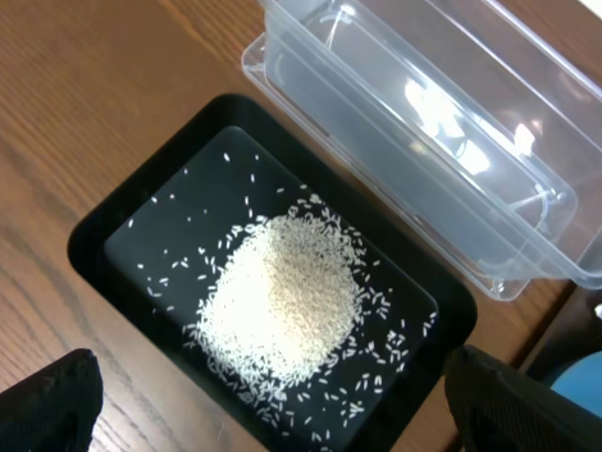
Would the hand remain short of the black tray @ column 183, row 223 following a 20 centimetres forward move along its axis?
yep
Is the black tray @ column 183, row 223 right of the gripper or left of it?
Left!
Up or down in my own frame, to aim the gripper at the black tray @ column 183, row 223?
Down
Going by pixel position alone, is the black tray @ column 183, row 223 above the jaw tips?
Yep
